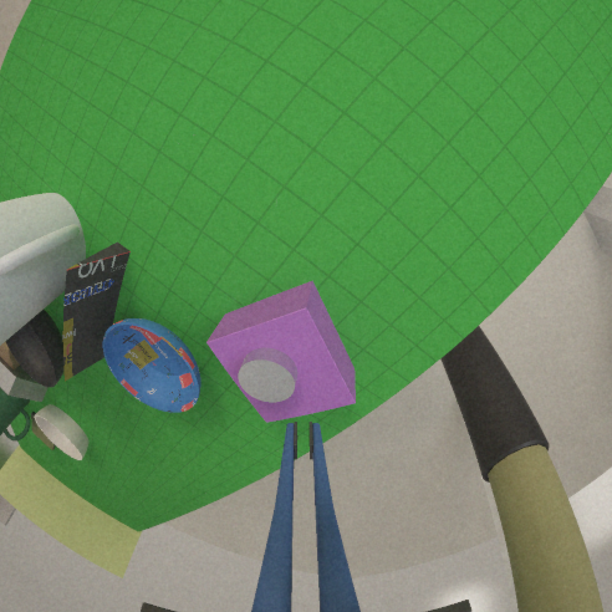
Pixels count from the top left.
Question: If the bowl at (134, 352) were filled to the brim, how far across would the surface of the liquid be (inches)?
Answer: 3.5

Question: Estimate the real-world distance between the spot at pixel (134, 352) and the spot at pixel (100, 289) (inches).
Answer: 2.8

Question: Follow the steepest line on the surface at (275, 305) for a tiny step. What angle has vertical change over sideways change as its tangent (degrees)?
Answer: 90

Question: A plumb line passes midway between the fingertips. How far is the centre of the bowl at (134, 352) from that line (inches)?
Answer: 5.2

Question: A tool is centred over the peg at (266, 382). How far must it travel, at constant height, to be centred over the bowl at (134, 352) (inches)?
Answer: 4.2

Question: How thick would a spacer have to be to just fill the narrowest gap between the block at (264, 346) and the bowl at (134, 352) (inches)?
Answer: 1.2

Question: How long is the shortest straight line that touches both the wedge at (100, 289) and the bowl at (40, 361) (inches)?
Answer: 1.5

